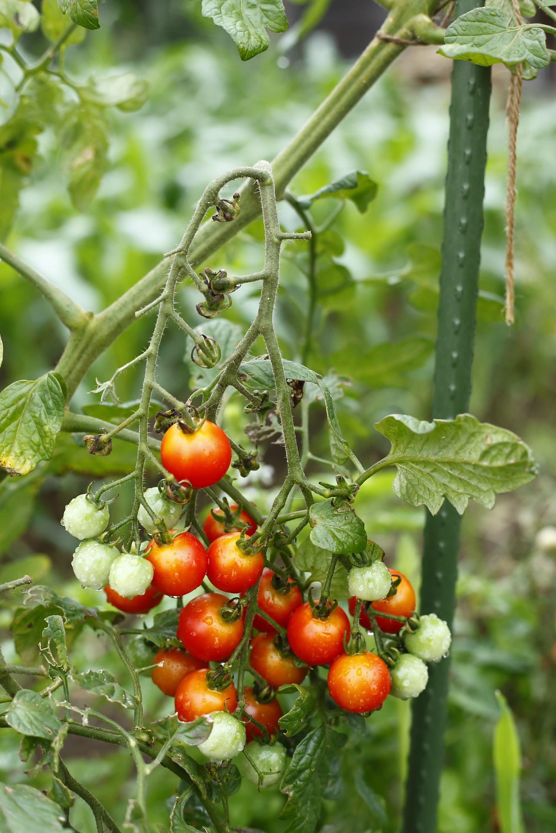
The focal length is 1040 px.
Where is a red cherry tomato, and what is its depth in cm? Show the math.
Location: (197, 454)
Opposite edges: (160, 448), (231, 461)
Size in the image = √((231 - 160)² + (461 - 448)²) = 72 px
True size ≈ 2.6 cm
Distance = focal length × true size / size in the image = 1040 × 2.6 / 72 = 37.6 cm
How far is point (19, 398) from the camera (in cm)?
40.5
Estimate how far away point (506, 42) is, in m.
0.405
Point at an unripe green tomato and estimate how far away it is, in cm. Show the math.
Location: (223, 737)
Opposite edges: (213, 760), (232, 717)
Size in the image = √((232 - 213)² + (760 - 717)²) = 47 px
True size ≈ 1.7 cm
Distance = focal length × true size / size in the image = 1040 × 1.7 / 47 = 37.6 cm
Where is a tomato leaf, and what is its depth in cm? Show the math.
Location: (454, 461)
Opposite edges: (311, 507), (536, 467)
Size in the image = √((536 - 311)² + (507 - 467)²) = 229 px
True size ≈ 8.4 cm
Distance = focal length × true size / size in the image = 1040 × 8.4 / 229 = 38.1 cm
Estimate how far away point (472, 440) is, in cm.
37.4
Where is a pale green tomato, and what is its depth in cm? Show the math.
Location: (93, 563)
Opposite edges: (88, 586), (98, 541)
Size in the image = √((98 - 88)² + (586 - 541)²) = 46 px
True size ≈ 1.7 cm
Distance = focal length × true size / size in the image = 1040 × 1.7 / 46 = 38.4 cm
